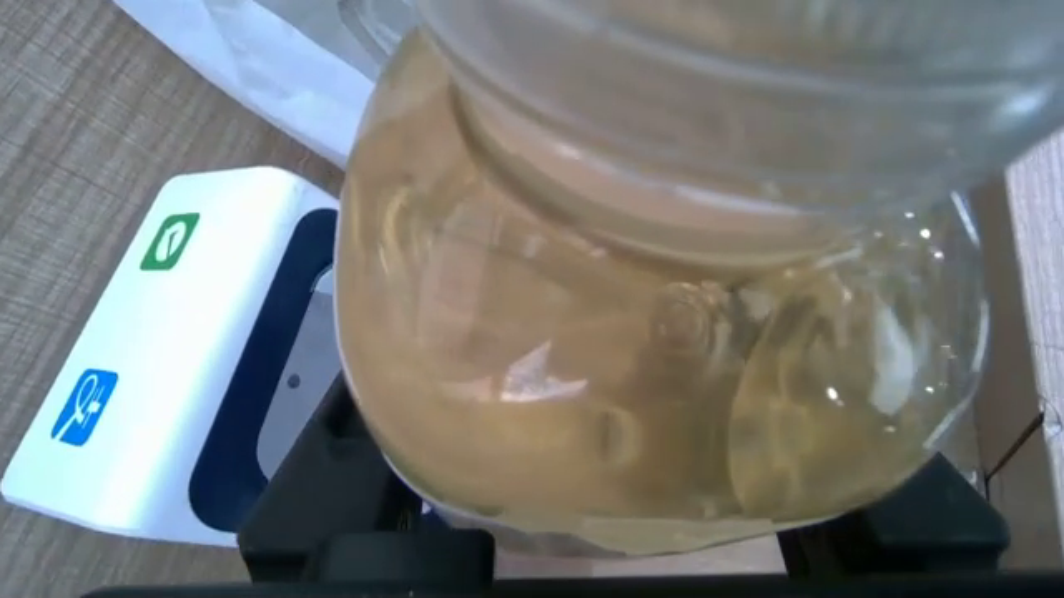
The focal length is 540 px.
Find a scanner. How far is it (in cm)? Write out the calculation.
Location: (183, 374)
Edges: (109, 532), (303, 180)
Size in pixels = sqrt((303 - 109)^2 + (532 - 180)^2) = 402 px
Physical size: about 8.4 cm
Depth = focal length * physical size / size in pixels = 540 * 8.4 / 402 = 11.3 cm
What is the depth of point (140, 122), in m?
0.152
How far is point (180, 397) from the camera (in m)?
0.109
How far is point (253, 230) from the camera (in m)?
0.123
